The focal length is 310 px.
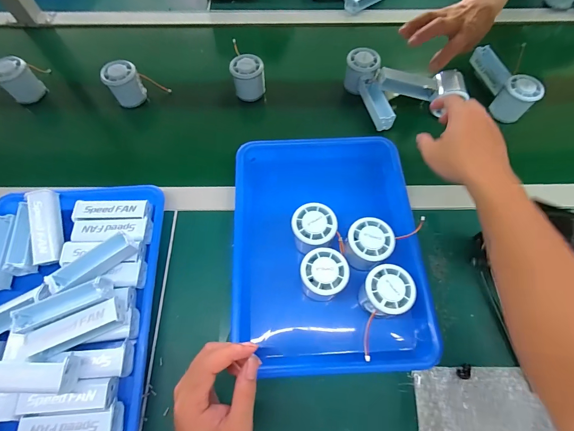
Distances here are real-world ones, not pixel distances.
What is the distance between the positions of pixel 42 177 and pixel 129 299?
0.50 m

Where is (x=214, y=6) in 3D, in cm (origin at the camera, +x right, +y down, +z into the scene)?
(-16.6, -47.8, 70.4)

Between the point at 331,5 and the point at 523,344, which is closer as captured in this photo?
the point at 523,344

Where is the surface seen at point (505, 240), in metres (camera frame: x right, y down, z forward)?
(0.217, 0.025, 0.305)

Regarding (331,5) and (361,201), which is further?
(331,5)

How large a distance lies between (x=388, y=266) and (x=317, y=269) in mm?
88

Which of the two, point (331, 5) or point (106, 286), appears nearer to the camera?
point (106, 286)

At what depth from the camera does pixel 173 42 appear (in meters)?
0.74

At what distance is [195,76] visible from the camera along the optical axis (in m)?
0.77

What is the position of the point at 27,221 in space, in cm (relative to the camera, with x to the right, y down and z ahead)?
(-36.3, 0.8, 43.2)

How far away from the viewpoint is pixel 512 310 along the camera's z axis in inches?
11.73

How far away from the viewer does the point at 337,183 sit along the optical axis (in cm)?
48.6

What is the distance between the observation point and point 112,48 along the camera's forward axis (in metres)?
0.73

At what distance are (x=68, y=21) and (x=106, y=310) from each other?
693 mm

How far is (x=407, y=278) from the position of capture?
1.195 feet

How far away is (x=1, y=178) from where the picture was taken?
605mm

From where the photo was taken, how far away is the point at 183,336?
0.40 metres

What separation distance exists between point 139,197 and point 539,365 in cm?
50.5

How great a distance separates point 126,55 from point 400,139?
0.67 meters

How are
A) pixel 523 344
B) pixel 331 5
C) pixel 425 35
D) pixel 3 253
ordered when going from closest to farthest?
pixel 523 344 < pixel 3 253 < pixel 425 35 < pixel 331 5

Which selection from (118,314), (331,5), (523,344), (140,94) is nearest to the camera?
(523,344)

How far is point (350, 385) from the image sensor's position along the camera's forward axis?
14.75 inches

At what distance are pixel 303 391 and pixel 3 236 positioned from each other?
0.45 meters
